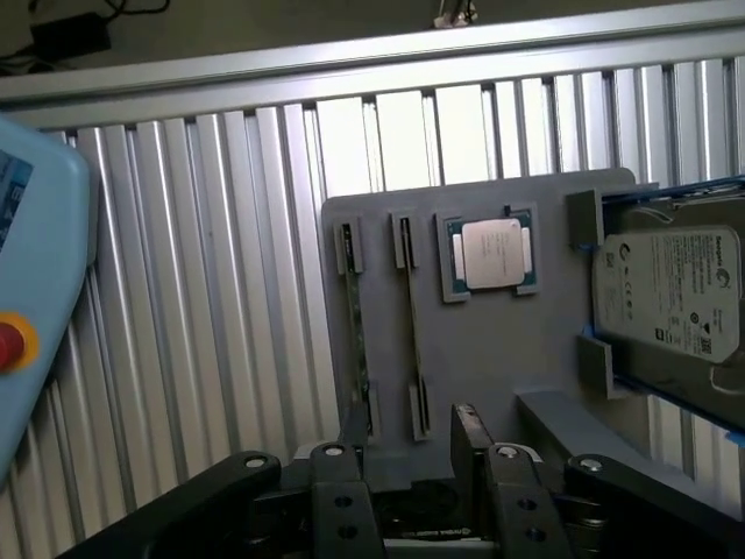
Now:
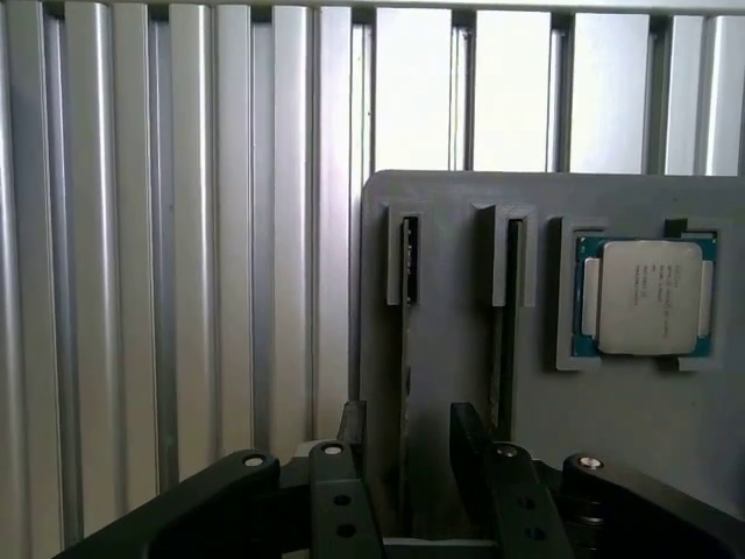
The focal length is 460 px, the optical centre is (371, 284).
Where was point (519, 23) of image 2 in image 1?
[402, 99]
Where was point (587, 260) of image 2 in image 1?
[453, 236]
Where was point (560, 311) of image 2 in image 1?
[442, 267]
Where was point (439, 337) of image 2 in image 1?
[376, 292]
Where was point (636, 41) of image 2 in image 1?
[474, 101]
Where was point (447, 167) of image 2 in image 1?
[369, 191]
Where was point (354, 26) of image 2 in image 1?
[305, 112]
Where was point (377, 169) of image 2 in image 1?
[328, 197]
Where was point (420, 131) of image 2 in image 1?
[351, 171]
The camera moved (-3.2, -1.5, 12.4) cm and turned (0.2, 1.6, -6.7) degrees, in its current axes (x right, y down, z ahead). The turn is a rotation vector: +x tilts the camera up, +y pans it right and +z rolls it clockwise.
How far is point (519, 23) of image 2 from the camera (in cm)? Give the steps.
Same point in image 1: (402, 99)
Lens distortion: small
With the camera's turn undone = (402, 99) rotated by (-0.2, -1.6, 6.7) degrees = (410, 105)
Parallax in x = 410 - 519 = -109 px
Pixels from centre = 410 - 371 = 39 px
Depth = (focal length * move right - pixels from centre * move ahead) / parallax = (460 * (-3.2) - 39 * 12.4) / (-109) = (-1472 - 483.6) / (-109) = -1955.6 / (-109) = 17.9 cm
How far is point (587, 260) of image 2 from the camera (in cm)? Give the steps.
Same point in image 1: (453, 236)
Lens distortion: small
With the camera's turn undone = (453, 236) rotated by (-0.2, -1.6, 6.7) degrees = (445, 247)
Parallax in x = 445 - 587 = -142 px
Pixels from centre = 445 - 371 = 74 px
Depth = (focal length * move right - pixels from centre * move ahead) / parallax = (460 * (-3.2) - 74 * 12.4) / (-142) = (-1472 - 917.6) / (-142) = -2389.6 / (-142) = 16.8 cm
